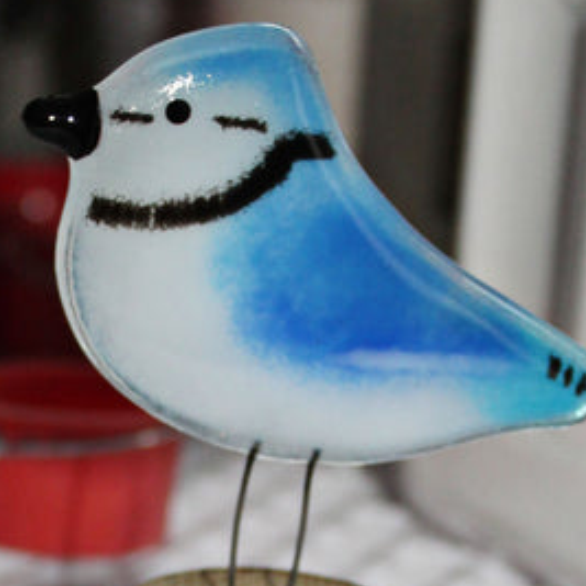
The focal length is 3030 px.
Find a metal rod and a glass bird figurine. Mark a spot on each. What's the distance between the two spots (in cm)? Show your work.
Metal rod: pixel (299, 530), depth: about 56.7 cm
Glass bird figurine: pixel (277, 271), depth: about 52.8 cm
Difference in the image plane: about 4.8 cm
Depth difference = 56.7 - 52.8 = 3.9 cm
Total distance = sqrt(difference in the image plane^2 + depth difference^2) = sqrt(4.8^2 + 3.9^2) = 6.2 cm
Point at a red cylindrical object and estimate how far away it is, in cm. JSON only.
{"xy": [62, 479], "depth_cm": 70.1}
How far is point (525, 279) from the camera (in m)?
0.69
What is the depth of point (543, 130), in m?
0.68
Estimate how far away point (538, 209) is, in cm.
68.6
